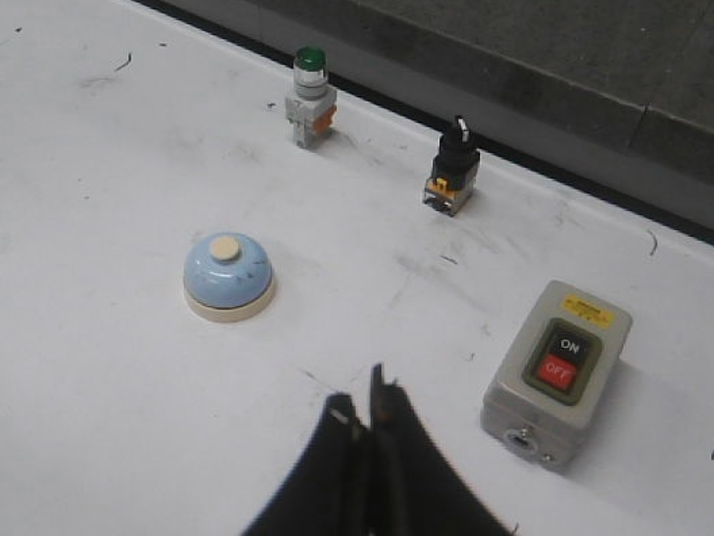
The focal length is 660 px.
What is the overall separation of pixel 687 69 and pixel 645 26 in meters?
0.06

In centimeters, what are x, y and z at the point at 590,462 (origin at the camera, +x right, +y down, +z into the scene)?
(13.9, 11.5, 40.0)

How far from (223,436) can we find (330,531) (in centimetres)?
34.1

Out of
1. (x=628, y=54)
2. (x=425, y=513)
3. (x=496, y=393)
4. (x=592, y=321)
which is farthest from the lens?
(x=628, y=54)

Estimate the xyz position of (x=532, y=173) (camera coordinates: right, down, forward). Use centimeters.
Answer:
(14.8, -8.0, 56.4)

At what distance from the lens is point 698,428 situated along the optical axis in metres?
0.42

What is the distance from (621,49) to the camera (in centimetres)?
52.3

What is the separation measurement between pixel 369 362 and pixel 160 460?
0.14 m

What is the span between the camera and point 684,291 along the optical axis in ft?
1.60

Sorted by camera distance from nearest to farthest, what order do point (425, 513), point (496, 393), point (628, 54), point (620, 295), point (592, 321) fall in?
point (425, 513), point (496, 393), point (592, 321), point (620, 295), point (628, 54)

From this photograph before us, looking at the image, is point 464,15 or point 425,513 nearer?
point 425,513

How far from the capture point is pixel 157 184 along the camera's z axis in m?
0.53

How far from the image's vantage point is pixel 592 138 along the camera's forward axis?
51.1 centimetres

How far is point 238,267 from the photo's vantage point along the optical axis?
43.5cm

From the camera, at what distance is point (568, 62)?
505mm

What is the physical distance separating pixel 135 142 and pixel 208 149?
0.203 ft

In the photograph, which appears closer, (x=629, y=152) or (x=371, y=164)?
(x=629, y=152)

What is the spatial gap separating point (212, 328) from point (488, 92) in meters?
0.29

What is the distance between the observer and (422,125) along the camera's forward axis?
602 mm

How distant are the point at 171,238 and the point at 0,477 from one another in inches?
7.64

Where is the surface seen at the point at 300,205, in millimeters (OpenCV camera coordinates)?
(-45, -50, 528)

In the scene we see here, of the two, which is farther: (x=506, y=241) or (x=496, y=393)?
(x=506, y=241)

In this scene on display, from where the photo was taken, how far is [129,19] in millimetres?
688
